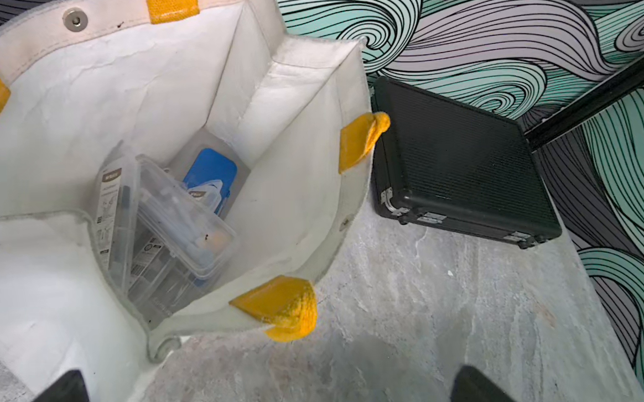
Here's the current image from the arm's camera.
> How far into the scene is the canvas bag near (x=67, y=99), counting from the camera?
9.3 inches
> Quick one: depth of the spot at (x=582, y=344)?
25.1 inches
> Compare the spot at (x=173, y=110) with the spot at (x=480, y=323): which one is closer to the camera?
The spot at (x=173, y=110)
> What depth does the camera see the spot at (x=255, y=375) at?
14.9 inches
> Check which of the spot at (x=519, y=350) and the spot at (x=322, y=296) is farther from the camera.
The spot at (x=519, y=350)
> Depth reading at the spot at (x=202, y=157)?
16.5 inches
